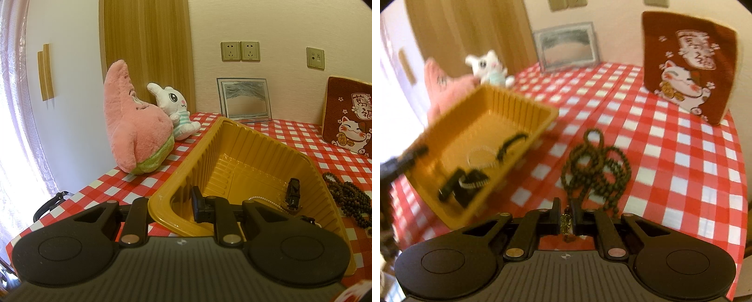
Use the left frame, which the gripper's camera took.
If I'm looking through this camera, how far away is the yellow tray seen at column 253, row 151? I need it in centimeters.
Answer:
approx. 31.2 cm
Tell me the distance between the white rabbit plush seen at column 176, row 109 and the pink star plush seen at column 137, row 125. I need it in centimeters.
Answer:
approx. 19.7 cm
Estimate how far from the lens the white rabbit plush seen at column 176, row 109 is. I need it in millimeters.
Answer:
approx. 485 mm
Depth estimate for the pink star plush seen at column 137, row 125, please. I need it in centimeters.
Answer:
approx. 31.3 cm
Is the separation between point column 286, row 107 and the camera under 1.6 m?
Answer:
yes
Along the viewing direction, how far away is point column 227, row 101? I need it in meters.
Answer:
approx. 0.601 m
